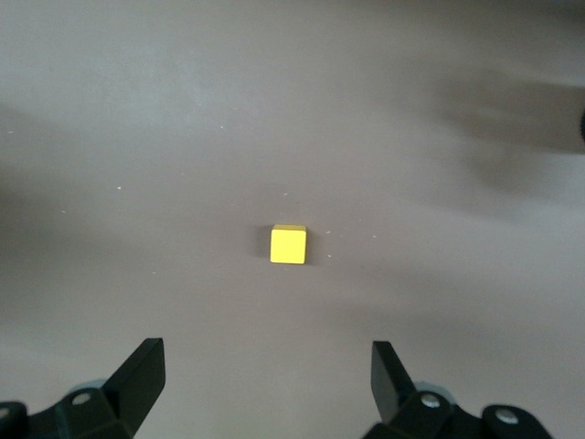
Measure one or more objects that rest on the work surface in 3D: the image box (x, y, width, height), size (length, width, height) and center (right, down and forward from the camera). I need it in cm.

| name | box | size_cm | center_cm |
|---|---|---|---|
| yellow cube | [271, 225, 35, 39] | [5.2, 5.0, 4.8] | [-0.6, 3.4, 53.8] |

